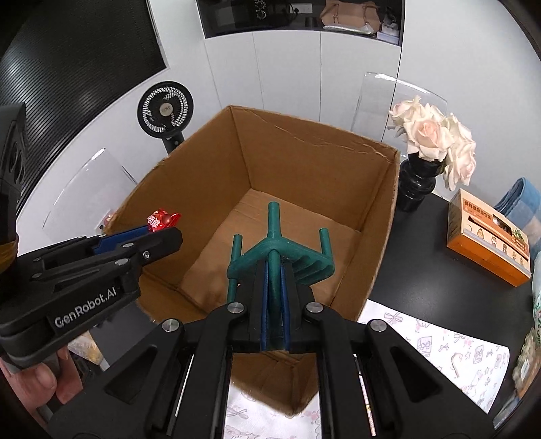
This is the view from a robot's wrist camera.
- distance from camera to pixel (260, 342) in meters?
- 0.07 metres.
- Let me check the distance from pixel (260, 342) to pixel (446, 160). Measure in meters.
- 0.38 metres.
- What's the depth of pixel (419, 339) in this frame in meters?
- 0.26 metres.
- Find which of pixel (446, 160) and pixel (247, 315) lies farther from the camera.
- Pixel (446, 160).
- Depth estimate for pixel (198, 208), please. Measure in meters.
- 0.35 metres.
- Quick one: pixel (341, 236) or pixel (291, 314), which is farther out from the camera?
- Pixel (341, 236).
